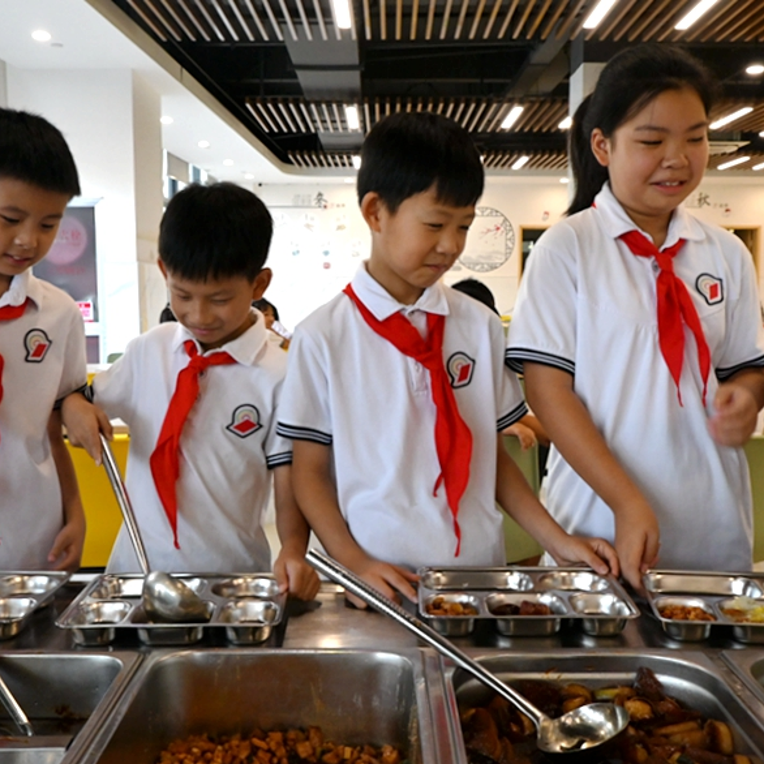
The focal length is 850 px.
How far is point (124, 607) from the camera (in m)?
1.175
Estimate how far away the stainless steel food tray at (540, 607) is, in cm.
123.4
